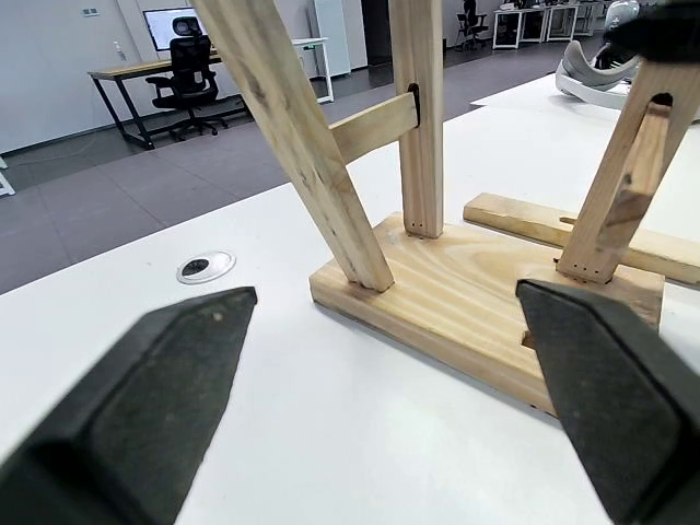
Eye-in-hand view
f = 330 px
From where this photo was taken, how far away is point (103, 281)? Answer in cm. Format: JSON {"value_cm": 34.9}
Out of point (232, 65) and point (148, 242), which one is the farther away? Format: JSON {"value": "point (148, 242)"}
Which is the more distant of point (466, 470) and point (336, 225)? Format: JSON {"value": "point (336, 225)"}
